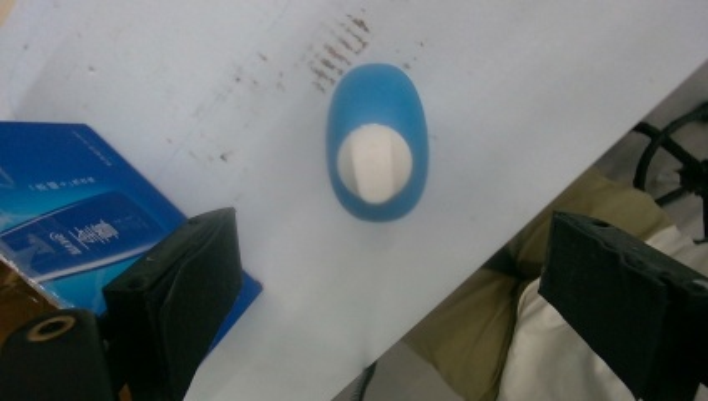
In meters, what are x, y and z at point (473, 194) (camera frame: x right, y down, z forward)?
(0.113, -0.006, 0.346)

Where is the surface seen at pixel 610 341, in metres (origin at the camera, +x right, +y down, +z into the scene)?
(0.053, 0.029, 0.074)

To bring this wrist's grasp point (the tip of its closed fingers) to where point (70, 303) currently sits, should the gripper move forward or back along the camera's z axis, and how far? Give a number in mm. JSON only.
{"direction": "forward", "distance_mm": 105}

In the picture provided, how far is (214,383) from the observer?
0.407 meters

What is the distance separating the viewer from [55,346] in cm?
5.5

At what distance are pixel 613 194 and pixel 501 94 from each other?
24.5cm

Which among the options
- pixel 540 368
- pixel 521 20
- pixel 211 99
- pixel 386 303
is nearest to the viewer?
pixel 521 20

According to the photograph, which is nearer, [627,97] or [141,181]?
[627,97]

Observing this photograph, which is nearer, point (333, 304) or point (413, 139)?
point (413, 139)

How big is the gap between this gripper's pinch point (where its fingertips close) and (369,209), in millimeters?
59

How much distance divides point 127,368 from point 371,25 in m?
0.326

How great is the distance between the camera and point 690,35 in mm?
304

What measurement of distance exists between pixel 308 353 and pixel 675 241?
459mm

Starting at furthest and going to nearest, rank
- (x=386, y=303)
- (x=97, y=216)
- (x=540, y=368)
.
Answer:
(x=540, y=368) > (x=386, y=303) > (x=97, y=216)

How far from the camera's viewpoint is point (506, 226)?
13.71 inches

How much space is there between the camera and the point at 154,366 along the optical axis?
0.209 ft

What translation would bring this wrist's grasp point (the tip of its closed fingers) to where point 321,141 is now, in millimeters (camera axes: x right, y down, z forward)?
(-41, -65, 234)

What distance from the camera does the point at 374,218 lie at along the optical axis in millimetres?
189

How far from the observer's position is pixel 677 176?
913 millimetres

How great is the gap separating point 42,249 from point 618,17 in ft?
1.543

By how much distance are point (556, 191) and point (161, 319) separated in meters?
0.356

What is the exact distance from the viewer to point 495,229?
0.350 m

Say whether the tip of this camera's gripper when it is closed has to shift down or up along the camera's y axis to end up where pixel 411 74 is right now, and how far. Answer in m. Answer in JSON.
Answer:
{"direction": "up", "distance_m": 0.123}

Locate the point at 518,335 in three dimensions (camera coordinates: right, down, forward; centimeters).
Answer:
(20.5, 16.7, 45.0)

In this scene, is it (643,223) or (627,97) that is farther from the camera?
(643,223)

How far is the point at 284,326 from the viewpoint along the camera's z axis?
38.8cm

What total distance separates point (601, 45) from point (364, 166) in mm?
290
